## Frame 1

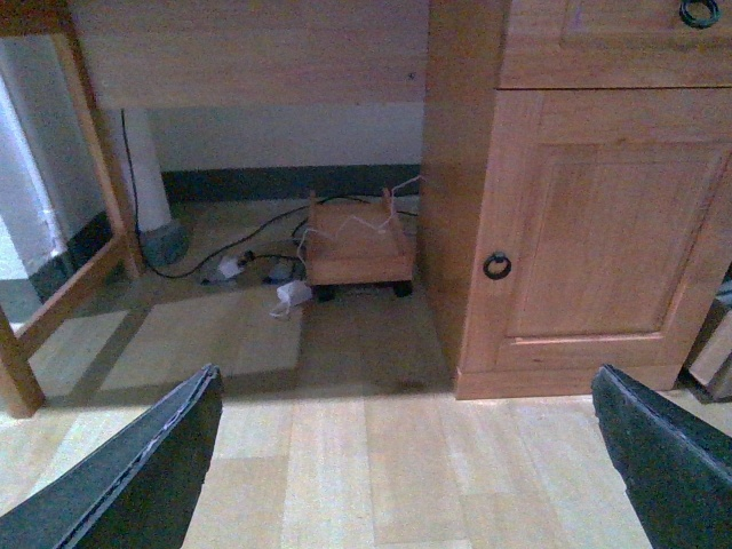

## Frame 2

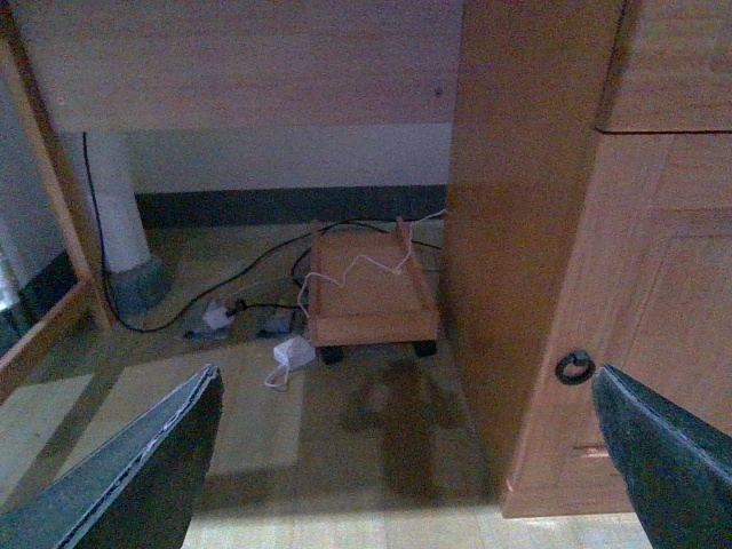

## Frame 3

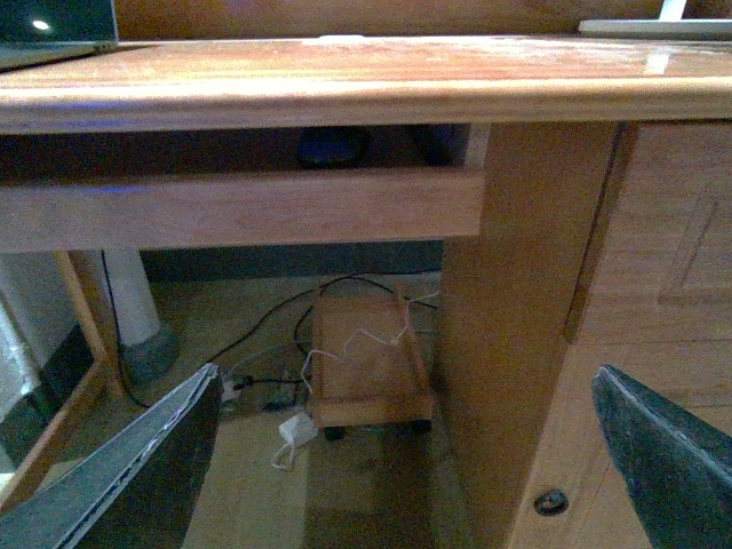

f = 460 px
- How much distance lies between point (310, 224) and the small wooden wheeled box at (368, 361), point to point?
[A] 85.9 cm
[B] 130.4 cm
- [A] 85.9 cm
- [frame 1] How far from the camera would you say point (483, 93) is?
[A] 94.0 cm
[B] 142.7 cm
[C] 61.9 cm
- [C] 61.9 cm
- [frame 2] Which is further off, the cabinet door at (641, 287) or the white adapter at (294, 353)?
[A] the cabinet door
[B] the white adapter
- [B] the white adapter
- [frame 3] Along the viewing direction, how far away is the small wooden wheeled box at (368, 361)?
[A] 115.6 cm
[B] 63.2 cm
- [A] 115.6 cm
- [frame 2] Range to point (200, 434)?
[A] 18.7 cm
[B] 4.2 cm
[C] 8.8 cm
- [C] 8.8 cm
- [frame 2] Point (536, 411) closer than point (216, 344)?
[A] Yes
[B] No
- [A] Yes
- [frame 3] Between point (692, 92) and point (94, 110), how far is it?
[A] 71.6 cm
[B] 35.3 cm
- [B] 35.3 cm
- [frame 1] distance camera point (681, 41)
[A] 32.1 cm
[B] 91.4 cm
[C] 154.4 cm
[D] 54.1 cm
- [D] 54.1 cm
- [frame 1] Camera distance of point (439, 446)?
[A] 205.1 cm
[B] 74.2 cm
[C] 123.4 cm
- [B] 74.2 cm
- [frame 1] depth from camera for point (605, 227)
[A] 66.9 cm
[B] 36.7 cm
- [A] 66.9 cm
